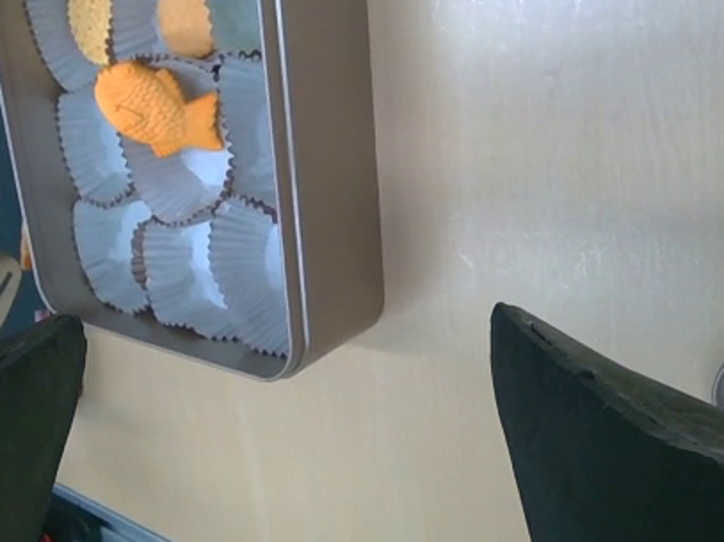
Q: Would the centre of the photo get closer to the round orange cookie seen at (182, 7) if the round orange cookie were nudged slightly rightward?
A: Yes.
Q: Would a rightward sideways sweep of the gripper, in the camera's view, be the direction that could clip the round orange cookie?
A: No.
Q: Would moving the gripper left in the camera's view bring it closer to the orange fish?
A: Yes.
